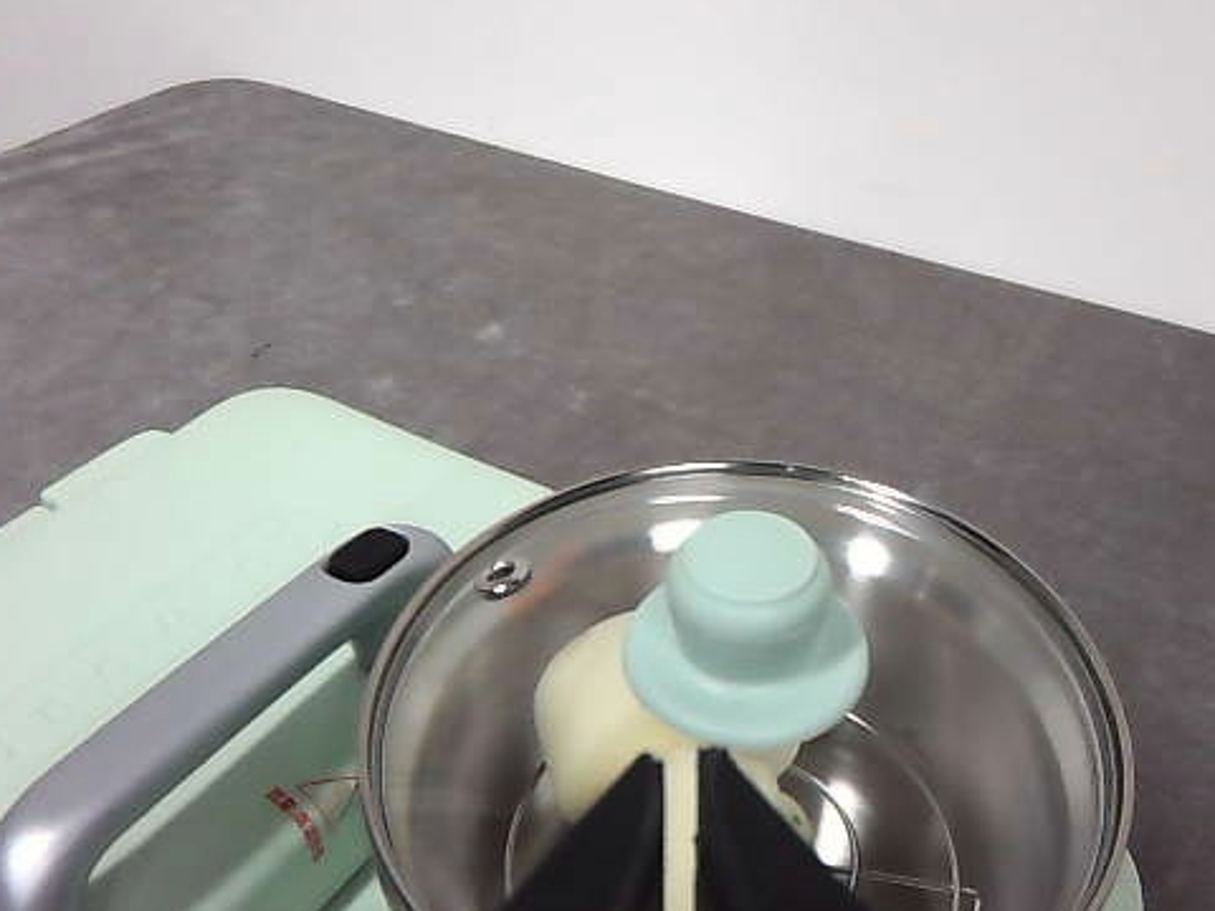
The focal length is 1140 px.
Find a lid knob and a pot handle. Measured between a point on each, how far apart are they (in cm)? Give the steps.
Lid knob: at (747, 654), depth ≈ 20.7 cm
Pot handle: at (39, 856), depth ≈ 23.5 cm
Difference across the image ≈ 15.0 cm
Depth difference = 23.5 − 20.7 = 2.8 cm
Total distance = √(difference across the image² + depth difference²) = √(15.0² + 2.8²) = 15.3 cm
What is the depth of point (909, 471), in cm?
52.7
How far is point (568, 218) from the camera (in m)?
0.724
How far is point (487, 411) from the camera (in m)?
0.565
